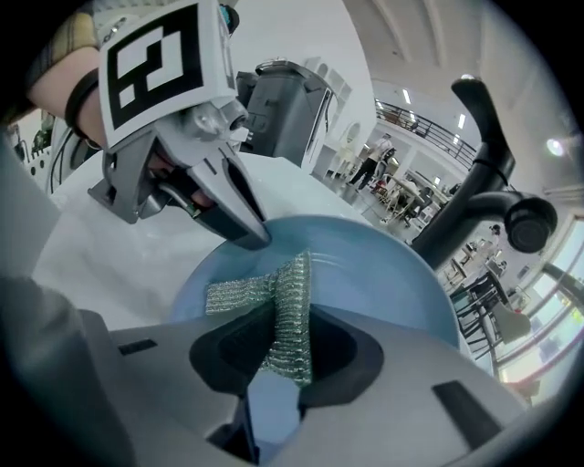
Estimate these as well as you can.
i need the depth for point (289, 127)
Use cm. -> 79.9 centimetres
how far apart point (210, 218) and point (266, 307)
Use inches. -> 3.0 inches
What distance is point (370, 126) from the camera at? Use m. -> 2.610 metres
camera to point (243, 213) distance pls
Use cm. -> 10.5 centimetres
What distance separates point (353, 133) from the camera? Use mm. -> 2524 millimetres
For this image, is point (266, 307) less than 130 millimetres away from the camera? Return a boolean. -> True
